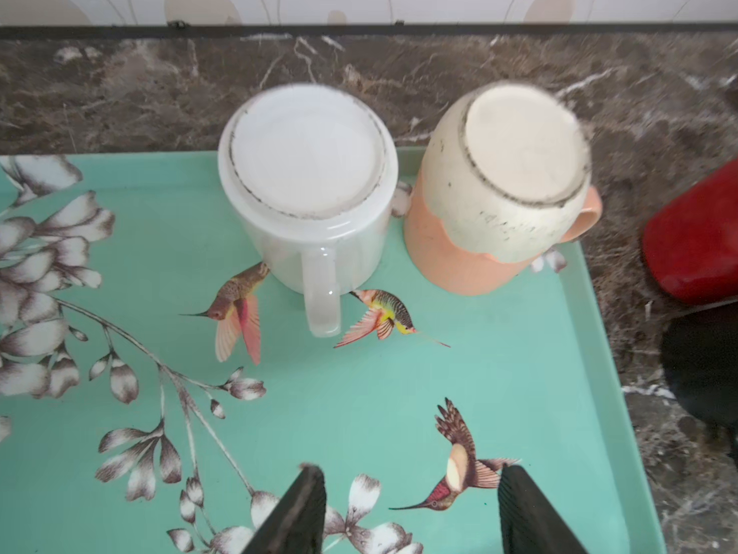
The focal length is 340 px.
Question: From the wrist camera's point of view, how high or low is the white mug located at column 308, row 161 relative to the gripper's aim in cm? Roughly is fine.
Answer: up by 7

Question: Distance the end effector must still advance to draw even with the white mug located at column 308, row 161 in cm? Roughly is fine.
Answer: 10

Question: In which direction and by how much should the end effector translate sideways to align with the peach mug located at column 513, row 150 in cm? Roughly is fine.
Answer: right by 5

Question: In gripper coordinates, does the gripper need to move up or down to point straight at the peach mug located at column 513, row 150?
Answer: up

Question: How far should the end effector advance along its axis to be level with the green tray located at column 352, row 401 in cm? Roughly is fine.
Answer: 10

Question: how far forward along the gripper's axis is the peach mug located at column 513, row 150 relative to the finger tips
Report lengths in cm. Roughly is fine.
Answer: 11

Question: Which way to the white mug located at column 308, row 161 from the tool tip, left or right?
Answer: left

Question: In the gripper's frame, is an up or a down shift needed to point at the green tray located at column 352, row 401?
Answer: down

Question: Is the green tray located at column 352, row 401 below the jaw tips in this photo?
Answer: no

